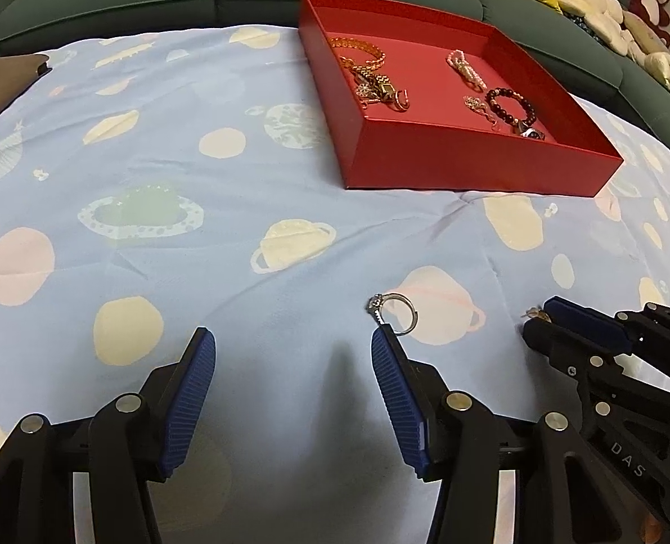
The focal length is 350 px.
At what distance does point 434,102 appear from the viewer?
0.266 metres

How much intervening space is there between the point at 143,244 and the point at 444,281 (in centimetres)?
15.3

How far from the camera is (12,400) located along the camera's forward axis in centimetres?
9.9

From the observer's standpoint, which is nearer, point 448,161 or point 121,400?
point 121,400

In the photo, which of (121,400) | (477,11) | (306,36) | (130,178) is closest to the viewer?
(121,400)

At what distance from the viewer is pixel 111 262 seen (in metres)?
0.145

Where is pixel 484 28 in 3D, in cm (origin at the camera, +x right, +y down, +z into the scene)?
(19.1, -28.5, 31.7)

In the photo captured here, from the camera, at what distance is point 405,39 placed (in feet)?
1.066

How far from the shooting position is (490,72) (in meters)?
0.334

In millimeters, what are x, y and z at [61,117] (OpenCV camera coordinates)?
(-208, -117, 187)

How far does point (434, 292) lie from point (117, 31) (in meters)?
0.948

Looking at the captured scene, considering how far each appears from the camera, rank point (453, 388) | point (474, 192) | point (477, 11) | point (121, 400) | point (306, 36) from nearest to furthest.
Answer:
point (121, 400) < point (453, 388) < point (474, 192) < point (306, 36) < point (477, 11)

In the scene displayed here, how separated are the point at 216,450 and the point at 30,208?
0.178m

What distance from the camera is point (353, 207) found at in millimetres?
188

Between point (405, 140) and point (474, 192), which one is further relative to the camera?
point (474, 192)

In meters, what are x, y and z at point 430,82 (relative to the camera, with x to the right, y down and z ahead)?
(0.094, -0.173, 0.284)

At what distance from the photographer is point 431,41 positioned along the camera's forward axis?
0.331m

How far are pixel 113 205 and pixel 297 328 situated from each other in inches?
4.77

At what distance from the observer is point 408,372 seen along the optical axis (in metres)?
0.095

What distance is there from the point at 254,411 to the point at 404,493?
0.071 meters

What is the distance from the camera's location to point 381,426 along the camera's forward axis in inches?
5.26

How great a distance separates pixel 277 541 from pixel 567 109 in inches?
15.07
